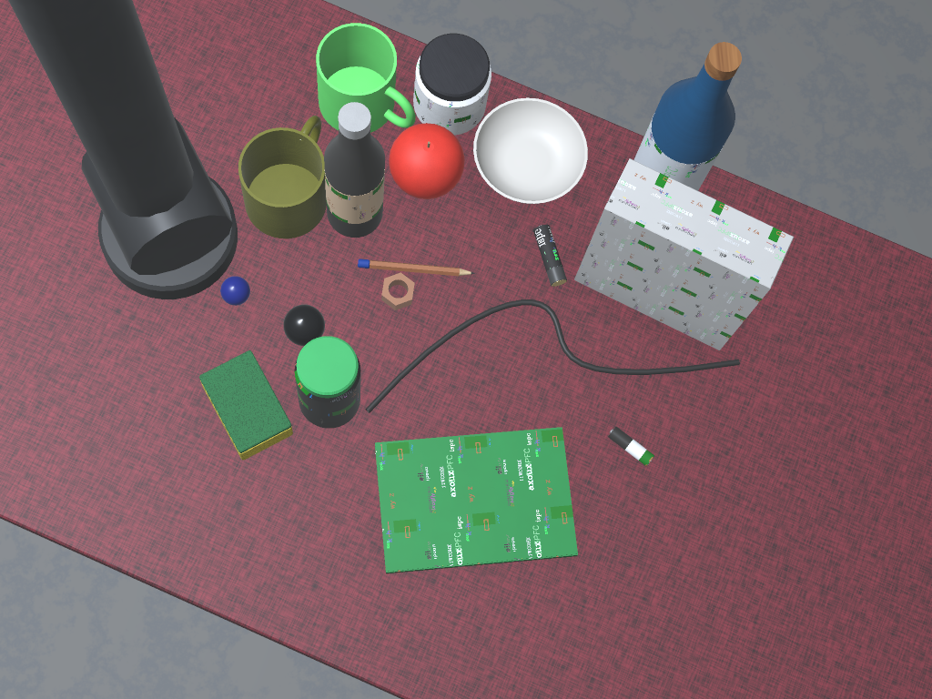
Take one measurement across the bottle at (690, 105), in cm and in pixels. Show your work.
True size ≈ 7.4 cm
Edges: (663, 93), (733, 126)
Size in the image = √((733 - 663)² + (126 - 93)²) = 77 px
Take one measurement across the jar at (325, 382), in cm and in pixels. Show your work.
True size ≈ 6.1 cm
Edges: (296, 382), (359, 382)
Size in the image = 359 - 296 = 63 px
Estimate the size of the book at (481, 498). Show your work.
True size ≈ 19.2 cm
Edges: (380, 508), (569, 491)
Size in the image = √((569 - 380)² + (508 - 491)²) = 190 px
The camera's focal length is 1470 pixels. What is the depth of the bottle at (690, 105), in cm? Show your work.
Distance = focal length × true size / size in the image = 1470 × 7.4 / 77 = 141.3 cm
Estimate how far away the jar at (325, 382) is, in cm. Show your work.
Distance = focal length × true size / size in the image = 1470 × 6.1 / 63 = 142.3 cm
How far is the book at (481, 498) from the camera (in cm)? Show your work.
Distance = focal length × true size / size in the image = 1470 × 19.2 / 190 = 148.5 cm
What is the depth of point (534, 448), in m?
1.501
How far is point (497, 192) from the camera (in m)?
1.560
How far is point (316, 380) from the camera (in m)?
1.381
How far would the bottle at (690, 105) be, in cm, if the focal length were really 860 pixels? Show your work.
Distance = focal length × true size / size in the image = 860 × 7.4 / 77 = 82.6 cm
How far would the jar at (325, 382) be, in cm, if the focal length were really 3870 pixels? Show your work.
Distance = focal length × true size / size in the image = 3870 × 6.1 / 63 = 374.7 cm
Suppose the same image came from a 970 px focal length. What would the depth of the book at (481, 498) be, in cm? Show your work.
Distance = focal length × true size / size in the image = 970 × 19.2 / 190 = 98.0 cm
